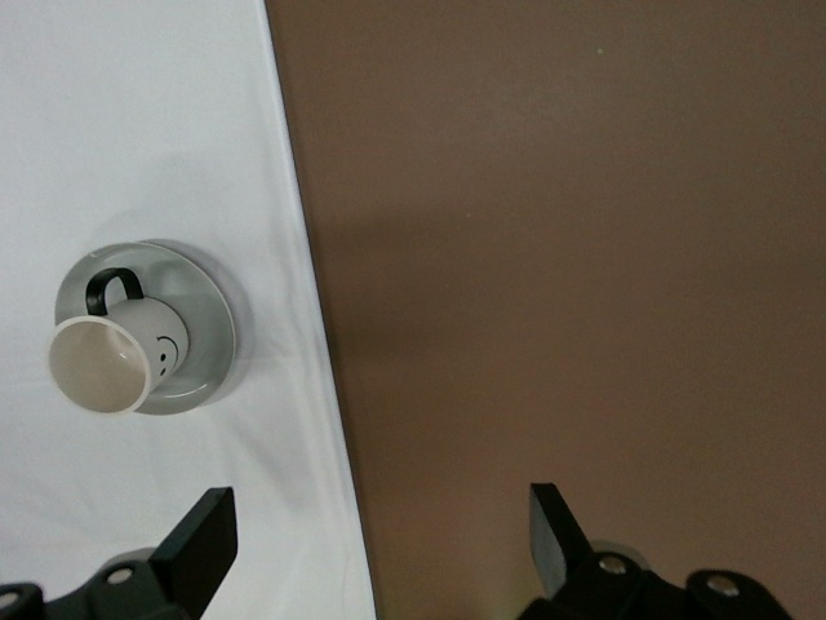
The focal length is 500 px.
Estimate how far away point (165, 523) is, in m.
0.586
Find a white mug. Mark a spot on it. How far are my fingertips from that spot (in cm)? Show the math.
Where the fingertips would meet: pixel (383, 494), depth ≈ 16.4 cm
White mug: pixel (110, 355), depth ≈ 52.1 cm
Ahead = object depth - fingertip depth = 52.1 - 16.4 = 35.7 cm
Right of the fingertips ≈ -31.1 cm
Down from the fingertips ≈ -1.4 cm
Distance = √(ahead² + right² + down²) = √(35.7² + (-31.1)² + (-1.4)²) = 47.4 cm
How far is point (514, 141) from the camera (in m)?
0.449
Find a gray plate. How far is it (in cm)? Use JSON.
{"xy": [171, 278], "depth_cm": 49.5}
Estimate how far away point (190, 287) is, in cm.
49.7
